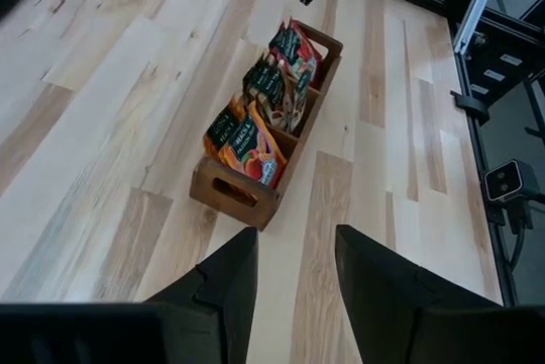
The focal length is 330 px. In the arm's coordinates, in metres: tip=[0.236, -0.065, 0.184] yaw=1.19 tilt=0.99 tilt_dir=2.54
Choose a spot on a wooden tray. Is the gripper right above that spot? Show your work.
Wooden tray: pixel (214, 177)
Spot straight below the gripper: (206, 339)
Error right in the picture ~ -0.015 m (as if seen from straight overhead; perspective puts the point's pixel right of the landing spot)
Error up in the picture ~ 0.116 m
Picture right, in the arm's axes = (cos(yaw), sin(yaw)) = (cos(1.19), sin(1.19)) = (0.372, 0.928)
Picture up, in the arm's axes = (-sin(yaw), cos(yaw)) = (-0.928, 0.372)
Move = error right * picture right + error up * picture up = -0.015 * (0.372, 0.928) + 0.116 * (-0.928, 0.372) = (-0.113, 0.029) m
Target = tip + move = (0.236, -0.065) + (-0.113, 0.029) = (0.123, -0.036) m
Distance to move = sqrt((-0.113)**2 + 0.029**2) = 0.117 m
Lined up (within 0.02 m)? 0.117 >= 0.02, so no
